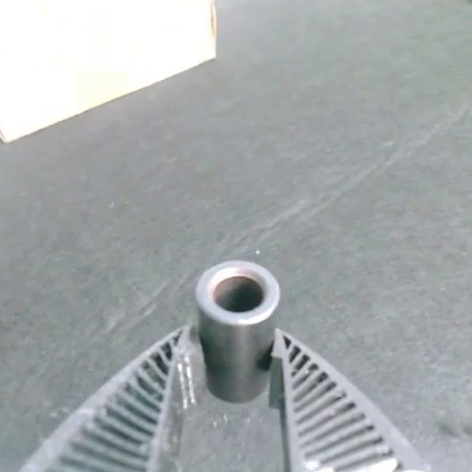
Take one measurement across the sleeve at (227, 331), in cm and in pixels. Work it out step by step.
Actual size ≈ 1.8 cm
Edge pixels: (198, 331), (274, 331)
Apparent size = 274 - 198 = 76 px
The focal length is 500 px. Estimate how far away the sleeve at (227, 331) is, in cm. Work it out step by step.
Distance from the camera = focal length × actual size / apparent size = 500 × 1.8 / 76 = 11.8 cm
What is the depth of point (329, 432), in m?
0.092
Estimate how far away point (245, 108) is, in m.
0.394
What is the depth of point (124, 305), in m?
0.286
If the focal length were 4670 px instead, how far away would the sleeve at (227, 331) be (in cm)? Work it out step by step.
Distance from the camera = focal length × actual size / apparent size = 4670 × 1.8 / 76 = 110.6 cm
